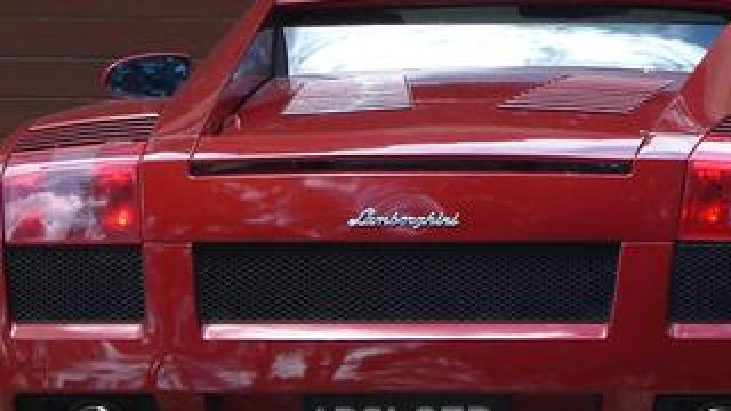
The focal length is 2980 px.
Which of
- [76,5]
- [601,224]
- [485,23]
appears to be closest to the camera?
[601,224]

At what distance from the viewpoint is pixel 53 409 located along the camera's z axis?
5.47 m

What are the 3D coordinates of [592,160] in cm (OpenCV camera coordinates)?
(40, -8, 527)

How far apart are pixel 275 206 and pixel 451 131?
14.0 inches

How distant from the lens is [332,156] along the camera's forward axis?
537 cm

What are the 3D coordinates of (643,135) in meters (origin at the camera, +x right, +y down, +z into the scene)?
(0.50, -0.13, 5.34)

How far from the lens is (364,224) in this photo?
209 inches

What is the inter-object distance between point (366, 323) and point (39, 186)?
68 centimetres

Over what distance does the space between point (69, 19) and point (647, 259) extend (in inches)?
313

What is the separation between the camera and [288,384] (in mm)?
5303

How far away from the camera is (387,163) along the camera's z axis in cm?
534

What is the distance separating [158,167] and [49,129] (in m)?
0.46

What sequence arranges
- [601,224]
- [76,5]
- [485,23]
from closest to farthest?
[601,224]
[485,23]
[76,5]

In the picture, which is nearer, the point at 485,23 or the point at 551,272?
the point at 551,272

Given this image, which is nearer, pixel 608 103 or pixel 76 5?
pixel 608 103

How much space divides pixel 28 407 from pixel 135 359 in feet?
0.86

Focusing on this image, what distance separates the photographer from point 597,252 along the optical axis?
5.25 m

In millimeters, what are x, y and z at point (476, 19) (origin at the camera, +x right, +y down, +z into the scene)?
(236, -396, 6334)

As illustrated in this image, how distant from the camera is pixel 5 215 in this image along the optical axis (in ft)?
18.2

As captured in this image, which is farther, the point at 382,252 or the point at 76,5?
the point at 76,5

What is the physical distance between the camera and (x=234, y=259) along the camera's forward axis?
17.6 feet

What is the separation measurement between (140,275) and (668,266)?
0.95m

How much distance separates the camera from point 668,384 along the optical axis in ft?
17.1
